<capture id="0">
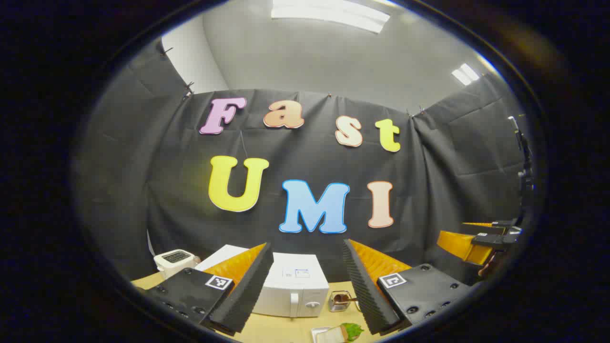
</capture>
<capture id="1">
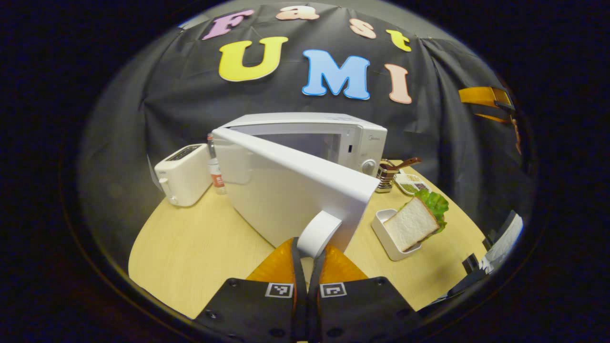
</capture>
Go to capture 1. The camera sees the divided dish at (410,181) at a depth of 567 millimeters.
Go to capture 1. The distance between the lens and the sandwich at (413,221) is 271 millimeters.
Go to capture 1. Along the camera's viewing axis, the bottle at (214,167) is 442 millimeters out.
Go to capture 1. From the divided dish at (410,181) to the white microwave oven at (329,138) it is 433 millimeters.
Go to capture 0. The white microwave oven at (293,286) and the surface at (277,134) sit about 856 millimeters from each other.
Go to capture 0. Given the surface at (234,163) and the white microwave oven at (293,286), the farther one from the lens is the surface at (234,163).
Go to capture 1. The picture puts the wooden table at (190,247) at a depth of 270 millimeters.
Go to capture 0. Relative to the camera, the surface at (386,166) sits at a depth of 889 millimeters.
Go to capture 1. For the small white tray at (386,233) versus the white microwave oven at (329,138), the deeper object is the white microwave oven.
